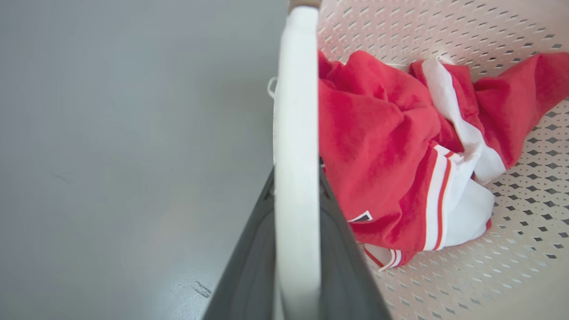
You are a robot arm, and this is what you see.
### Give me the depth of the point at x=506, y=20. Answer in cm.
15.1 cm

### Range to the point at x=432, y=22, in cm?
15.4 cm

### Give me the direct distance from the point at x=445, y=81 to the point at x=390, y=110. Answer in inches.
4.0 in

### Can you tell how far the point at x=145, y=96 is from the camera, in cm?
18.6 cm

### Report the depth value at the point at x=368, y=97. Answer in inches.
4.6 in

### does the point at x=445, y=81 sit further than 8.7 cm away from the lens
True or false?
true

